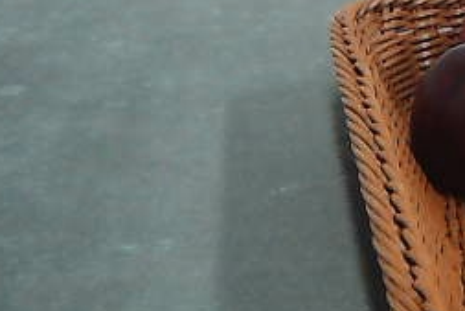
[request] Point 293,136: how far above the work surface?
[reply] Its height is 0 millimetres.
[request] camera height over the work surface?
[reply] It's 208 millimetres up.
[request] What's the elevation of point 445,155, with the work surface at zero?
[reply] Its height is 38 millimetres.
